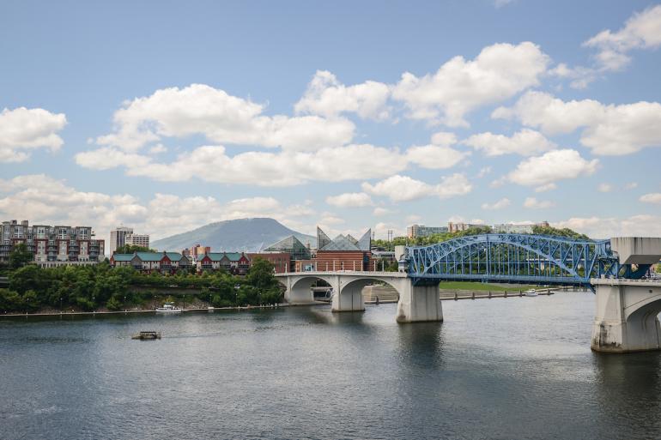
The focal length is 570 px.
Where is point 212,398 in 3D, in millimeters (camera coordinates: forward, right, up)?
(60844, -12514, -18931)

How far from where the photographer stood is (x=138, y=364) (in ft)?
254

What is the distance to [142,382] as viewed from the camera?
6738 cm

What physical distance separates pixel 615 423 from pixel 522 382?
48.6ft

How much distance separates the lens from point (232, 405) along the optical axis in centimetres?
5834

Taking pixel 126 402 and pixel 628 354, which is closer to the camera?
pixel 126 402

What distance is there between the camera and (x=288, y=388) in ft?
212

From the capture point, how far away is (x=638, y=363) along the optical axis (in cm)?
7269

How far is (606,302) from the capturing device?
259 ft

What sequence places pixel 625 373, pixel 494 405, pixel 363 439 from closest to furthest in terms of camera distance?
pixel 363 439 < pixel 494 405 < pixel 625 373

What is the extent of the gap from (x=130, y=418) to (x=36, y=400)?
13.2 meters

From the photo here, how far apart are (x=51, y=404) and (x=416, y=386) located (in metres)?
38.9

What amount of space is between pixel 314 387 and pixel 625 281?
1744 inches

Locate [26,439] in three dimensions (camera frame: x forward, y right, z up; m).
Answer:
(48.66, -25.80, -18.63)

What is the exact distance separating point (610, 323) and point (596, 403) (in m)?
25.3

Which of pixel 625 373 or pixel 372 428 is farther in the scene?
pixel 625 373

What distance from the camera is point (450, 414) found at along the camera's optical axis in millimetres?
54625

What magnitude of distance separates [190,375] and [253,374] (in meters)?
7.84

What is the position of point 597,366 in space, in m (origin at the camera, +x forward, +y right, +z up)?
(71.88, 33.49, -18.39)

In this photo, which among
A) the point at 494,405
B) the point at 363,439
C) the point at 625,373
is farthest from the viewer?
the point at 625,373

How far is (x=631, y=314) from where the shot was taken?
7756 cm

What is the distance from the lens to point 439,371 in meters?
72.8

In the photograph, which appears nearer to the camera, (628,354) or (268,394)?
(268,394)
